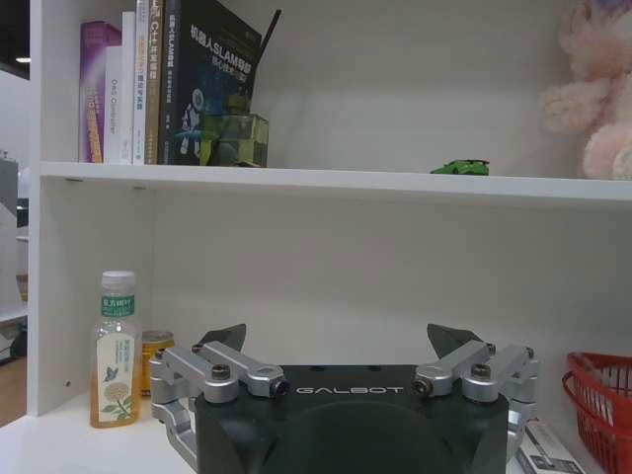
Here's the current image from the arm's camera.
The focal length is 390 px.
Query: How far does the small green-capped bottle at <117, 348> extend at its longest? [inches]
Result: 8.1 in
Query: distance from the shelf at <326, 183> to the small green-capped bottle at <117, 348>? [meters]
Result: 0.346 m
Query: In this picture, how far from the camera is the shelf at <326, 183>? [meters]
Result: 0.417 m
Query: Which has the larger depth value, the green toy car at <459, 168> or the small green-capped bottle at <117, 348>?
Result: the small green-capped bottle
